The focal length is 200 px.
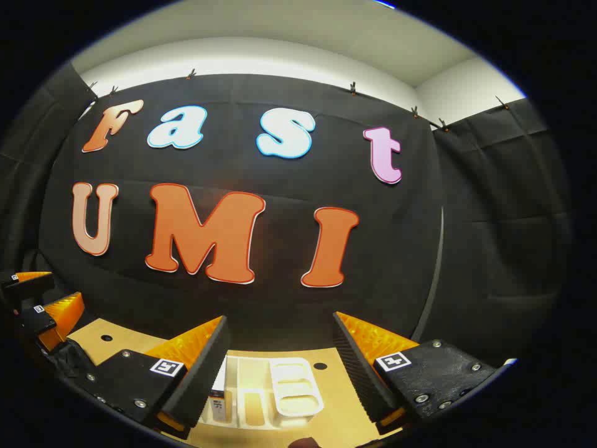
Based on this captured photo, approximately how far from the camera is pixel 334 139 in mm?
667

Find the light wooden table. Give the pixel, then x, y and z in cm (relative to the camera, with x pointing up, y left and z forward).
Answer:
(124, 339), at (-50.3, 64.3, 40.7)

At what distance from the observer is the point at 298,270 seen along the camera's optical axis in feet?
1.964

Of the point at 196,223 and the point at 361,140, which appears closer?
the point at 196,223

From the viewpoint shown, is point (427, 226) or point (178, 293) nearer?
point (178, 293)

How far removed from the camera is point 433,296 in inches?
28.16

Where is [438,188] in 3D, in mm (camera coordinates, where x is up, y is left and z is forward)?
(200, -695, 793)

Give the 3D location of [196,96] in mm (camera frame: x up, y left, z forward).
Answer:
(590, 381, 567)

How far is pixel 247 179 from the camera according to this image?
22.18 inches

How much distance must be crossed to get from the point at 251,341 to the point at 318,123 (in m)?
0.945

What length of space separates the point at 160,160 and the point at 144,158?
6.8cm

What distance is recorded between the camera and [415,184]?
751 mm

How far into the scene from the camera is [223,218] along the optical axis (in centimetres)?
52.7

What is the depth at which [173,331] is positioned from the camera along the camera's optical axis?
52.2 cm

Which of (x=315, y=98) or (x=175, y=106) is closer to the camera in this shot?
(x=175, y=106)

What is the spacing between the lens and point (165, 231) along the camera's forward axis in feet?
1.599

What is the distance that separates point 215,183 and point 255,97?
44.6 centimetres

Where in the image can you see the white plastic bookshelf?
(273, 389)

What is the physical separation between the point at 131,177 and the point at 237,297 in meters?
0.567

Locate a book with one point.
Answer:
(218, 395)
